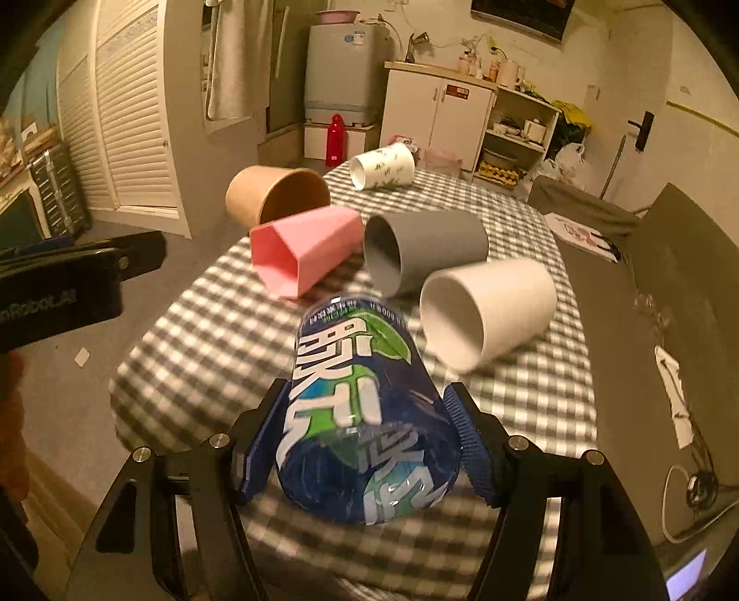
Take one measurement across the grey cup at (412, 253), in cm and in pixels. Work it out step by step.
True span ≈ 11.5 cm
Edge pixels: (364, 256), (487, 249)
Span in pixels = sqrt((487 - 364)^2 + (256 - 249)^2) = 123 px
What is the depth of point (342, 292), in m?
0.25
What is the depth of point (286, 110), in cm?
149.3
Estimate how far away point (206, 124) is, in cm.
89.8
